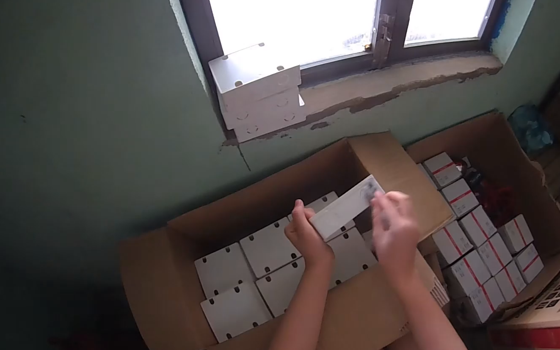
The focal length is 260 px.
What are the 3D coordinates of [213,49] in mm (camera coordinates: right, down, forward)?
(-124, -216, 411)

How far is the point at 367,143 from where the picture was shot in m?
0.58

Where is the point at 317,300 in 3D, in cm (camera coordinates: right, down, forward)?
(5.6, 21.0, 39.7)

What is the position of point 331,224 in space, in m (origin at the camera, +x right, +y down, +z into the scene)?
(0.080, 0.078, 0.403)

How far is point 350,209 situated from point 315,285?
139mm

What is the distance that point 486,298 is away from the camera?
560 millimetres

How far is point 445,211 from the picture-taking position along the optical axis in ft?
1.66

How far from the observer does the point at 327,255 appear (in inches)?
15.76

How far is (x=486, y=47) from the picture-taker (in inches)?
20.93

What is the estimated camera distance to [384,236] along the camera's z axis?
0.36 meters

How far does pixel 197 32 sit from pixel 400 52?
1.500ft

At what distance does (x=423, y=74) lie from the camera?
1.697ft

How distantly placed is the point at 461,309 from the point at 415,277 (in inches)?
21.16

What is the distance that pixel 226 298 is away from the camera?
525mm

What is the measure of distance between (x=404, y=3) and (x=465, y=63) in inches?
10.92

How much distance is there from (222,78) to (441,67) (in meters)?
0.53

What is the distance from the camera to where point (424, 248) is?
2.039 ft
